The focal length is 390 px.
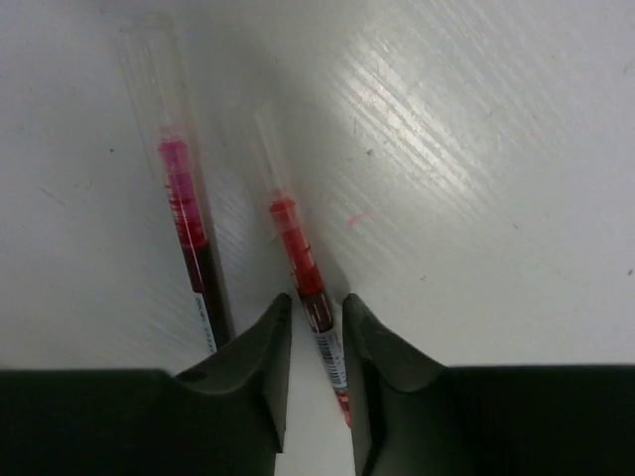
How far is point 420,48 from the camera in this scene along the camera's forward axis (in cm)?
11.6

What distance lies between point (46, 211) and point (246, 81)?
3.18 inches

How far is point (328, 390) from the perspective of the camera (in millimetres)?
172

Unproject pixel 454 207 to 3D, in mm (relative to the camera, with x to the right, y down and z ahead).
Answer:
(47, -12, 138)

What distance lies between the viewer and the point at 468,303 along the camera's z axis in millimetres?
157

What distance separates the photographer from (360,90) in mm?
120

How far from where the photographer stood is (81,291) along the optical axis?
143mm

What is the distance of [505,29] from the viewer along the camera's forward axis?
115 mm

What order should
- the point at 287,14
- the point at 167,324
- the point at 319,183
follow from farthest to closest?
the point at 167,324 > the point at 319,183 > the point at 287,14

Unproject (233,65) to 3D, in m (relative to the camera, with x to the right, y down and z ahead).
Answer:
(-0.026, -0.052, 0.115)

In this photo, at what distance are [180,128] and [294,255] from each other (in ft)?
0.182

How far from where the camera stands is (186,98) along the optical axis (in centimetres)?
11.8

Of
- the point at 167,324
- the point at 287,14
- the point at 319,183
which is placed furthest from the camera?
the point at 167,324

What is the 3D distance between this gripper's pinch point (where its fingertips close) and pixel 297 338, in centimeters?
2.1

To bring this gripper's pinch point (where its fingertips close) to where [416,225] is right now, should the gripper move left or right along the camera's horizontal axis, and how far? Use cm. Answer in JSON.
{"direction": "right", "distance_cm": 3.6}

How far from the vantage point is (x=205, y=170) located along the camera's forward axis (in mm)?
127

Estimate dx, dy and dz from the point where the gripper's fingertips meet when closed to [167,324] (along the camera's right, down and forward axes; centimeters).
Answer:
(-5.9, 1.0, 0.3)

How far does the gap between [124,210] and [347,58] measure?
0.088 m

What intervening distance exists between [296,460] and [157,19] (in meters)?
0.193

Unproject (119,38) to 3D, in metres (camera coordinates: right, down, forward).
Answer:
(-0.058, -0.058, 0.110)

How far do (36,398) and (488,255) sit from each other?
0.144m

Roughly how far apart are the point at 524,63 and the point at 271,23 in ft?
0.256

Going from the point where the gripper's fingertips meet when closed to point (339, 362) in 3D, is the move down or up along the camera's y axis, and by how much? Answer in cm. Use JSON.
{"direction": "down", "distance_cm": 2.7}

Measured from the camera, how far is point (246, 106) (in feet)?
0.393

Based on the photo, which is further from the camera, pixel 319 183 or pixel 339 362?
pixel 339 362

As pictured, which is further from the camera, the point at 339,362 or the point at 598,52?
the point at 339,362

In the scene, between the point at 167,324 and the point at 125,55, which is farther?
the point at 167,324
